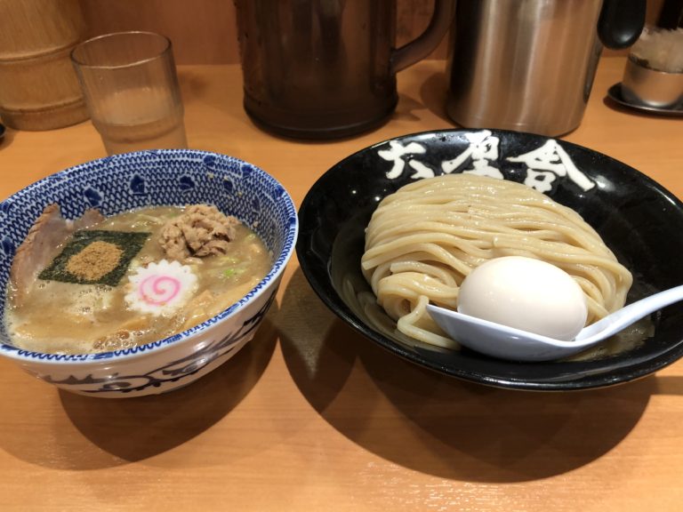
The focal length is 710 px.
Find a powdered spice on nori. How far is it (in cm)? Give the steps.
Position in the image: (86, 255)
Edges: (38, 276), (148, 236)
Size in pixels = √((148 - 38)² + (276 - 236)²) = 117 px
Real size ≈ 5.9 cm
Distance from the camera = focal length × real size / size in pixels = 710 × 5.9 / 117 = 35.8 cm
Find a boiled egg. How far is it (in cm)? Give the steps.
Position in the image: (525, 297)
Edges: (462, 282), (587, 311)
Size in pixels = √((587 - 462)² + (311 - 282)²) = 128 px
Real size ≈ 5.5 cm
Distance from the camera = focal length × real size / size in pixels = 710 × 5.5 / 128 = 30.5 cm
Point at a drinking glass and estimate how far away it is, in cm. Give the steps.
Position in the image: (132, 91)
Edges: (104, 35), (160, 148)
Size in pixels = √((160 - 104)² + (148 - 35)²) = 126 px
Real size ≈ 8.3 cm
Distance from the camera = focal length × real size / size in pixels = 710 × 8.3 / 126 = 46.8 cm
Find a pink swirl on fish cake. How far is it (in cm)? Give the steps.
Position in the image: (159, 289)
Edges: (140, 292), (181, 285)
Size in pixels = √((181 - 140)² + (292 - 285)²) = 42 px
Real size ≈ 2.0 cm
Distance from the camera = focal length × real size / size in pixels = 710 × 2.0 / 42 = 33.8 cm
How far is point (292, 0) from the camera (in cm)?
43.3
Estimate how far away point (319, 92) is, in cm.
47.6
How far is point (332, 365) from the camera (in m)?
0.337
